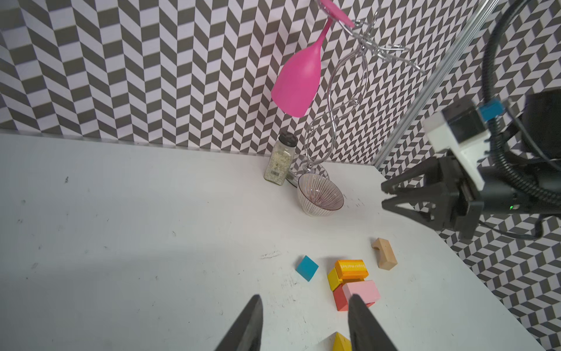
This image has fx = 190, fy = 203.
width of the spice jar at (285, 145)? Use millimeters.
The spice jar at (285, 145): about 49 mm.

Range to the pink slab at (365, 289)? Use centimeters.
It's about 32.6 cm away.

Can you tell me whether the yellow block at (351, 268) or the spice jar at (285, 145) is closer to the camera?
That would be the yellow block.

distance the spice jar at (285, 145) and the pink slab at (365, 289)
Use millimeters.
approx 305 mm

